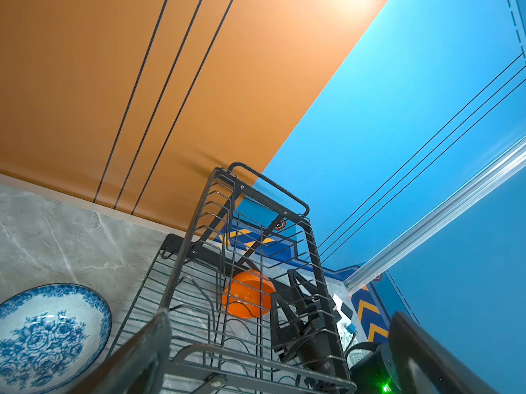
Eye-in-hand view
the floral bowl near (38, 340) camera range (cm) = 28.6
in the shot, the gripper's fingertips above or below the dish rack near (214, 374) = above
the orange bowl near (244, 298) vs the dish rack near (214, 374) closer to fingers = dish rack
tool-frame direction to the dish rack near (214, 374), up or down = down
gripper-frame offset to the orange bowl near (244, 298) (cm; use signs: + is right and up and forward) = (-7.4, -29.4, 26.6)
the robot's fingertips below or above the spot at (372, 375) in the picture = above
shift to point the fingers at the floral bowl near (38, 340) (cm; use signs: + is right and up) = (-30.7, -19.4)
